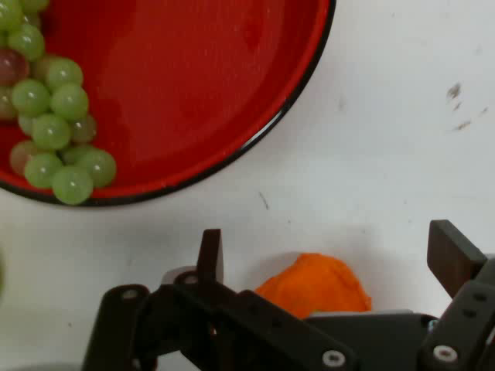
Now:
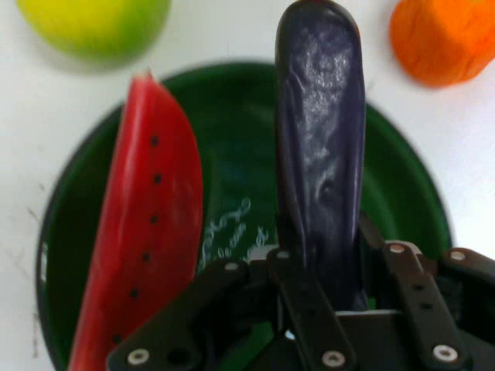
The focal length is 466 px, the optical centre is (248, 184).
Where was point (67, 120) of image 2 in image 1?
out of view
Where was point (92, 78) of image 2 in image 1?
out of view
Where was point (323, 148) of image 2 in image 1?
out of view
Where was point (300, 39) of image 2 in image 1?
out of view
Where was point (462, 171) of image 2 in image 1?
out of view
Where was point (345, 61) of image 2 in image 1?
out of view
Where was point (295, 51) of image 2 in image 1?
out of view
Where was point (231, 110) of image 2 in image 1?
out of view
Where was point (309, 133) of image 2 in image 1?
out of view
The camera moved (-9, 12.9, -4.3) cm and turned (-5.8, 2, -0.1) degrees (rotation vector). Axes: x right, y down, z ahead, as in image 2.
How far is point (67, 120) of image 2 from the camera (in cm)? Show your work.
In image 1: out of view, so can't triangulate
Depth ≈ 28.3 cm
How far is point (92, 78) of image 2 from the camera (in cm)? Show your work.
In image 1: out of view, so can't triangulate
Depth ≈ 28.5 cm
